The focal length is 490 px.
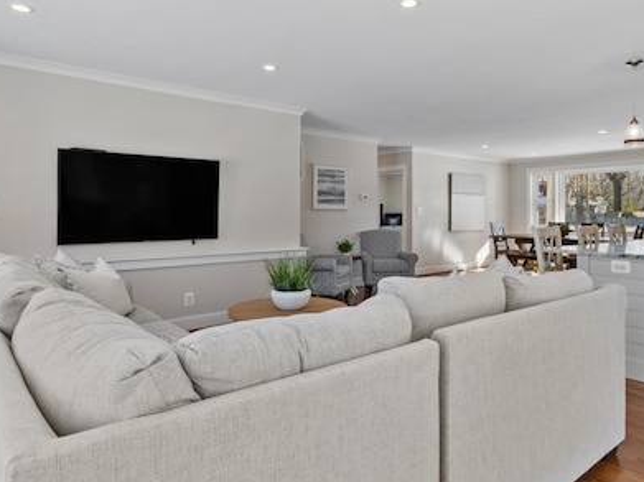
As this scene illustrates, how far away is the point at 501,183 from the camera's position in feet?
32.7

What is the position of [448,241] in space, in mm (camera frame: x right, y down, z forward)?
(2366, -12, 8983)

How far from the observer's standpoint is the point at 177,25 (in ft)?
9.83

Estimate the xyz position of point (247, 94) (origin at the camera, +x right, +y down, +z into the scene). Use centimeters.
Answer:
(-69, -140, 463)

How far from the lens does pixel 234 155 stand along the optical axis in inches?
190

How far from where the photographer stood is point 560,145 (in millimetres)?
7729

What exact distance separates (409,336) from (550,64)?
10.0ft

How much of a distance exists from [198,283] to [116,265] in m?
0.76

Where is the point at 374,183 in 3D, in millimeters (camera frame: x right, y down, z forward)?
(788, -857, 7144)

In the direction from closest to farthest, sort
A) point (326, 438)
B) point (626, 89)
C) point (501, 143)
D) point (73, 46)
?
point (326, 438)
point (73, 46)
point (626, 89)
point (501, 143)

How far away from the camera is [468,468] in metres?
1.49

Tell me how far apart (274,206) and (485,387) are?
3.83 m

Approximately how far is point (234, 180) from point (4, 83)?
6.45 feet

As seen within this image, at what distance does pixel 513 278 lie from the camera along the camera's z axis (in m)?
1.94

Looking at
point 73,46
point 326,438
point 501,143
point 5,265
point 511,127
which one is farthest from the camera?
point 501,143

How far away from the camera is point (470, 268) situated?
30.8 feet

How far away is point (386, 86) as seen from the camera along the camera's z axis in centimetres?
426

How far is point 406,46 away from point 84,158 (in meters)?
2.66

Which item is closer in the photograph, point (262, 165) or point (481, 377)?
point (481, 377)

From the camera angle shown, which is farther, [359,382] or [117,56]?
[117,56]

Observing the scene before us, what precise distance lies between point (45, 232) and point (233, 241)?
160 centimetres

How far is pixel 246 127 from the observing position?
16.0ft

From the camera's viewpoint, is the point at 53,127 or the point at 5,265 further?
the point at 53,127
